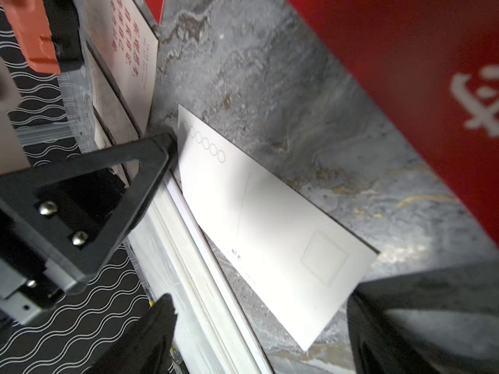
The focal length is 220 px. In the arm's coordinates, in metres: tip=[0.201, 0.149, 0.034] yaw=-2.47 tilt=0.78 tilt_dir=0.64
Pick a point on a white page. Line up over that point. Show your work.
White page: pixel (299, 259)
Where the gripper would land: (304, 268)
Error right in the image ≈ -0.003 m
Error up in the image ≈ 0.004 m
Image right, in the arm's axes = (cos(yaw), sin(yaw)) = (cos(-2.47), sin(-2.47)) = (-0.783, -0.622)
Image up, in the arm's axes = (-sin(yaw), cos(yaw)) = (0.622, -0.783)
Move = error right × image right + error up × image up = -0.003 × (-0.783, -0.622) + 0.004 × (0.622, -0.783) = (0.005, -0.001) m
Goal = tip + move = (0.201, 0.149) + (0.005, -0.001) = (0.206, 0.148) m
Length of the move = √(0.005² + (-0.001)²) = 0.005 m
Lined up to begin with (within 0.02 m)? 0.005 < 0.02, so yes
